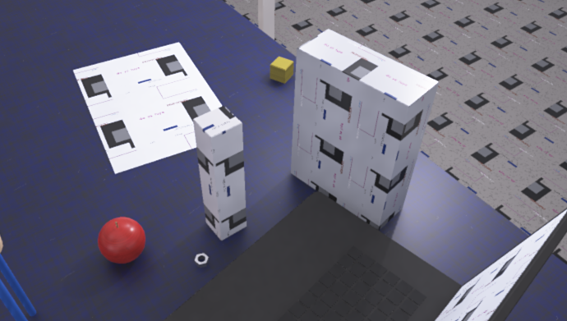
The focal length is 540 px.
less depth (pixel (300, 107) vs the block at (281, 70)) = pixel (300, 107)
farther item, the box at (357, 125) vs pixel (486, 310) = the box at (357, 125)
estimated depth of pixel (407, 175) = 714 mm
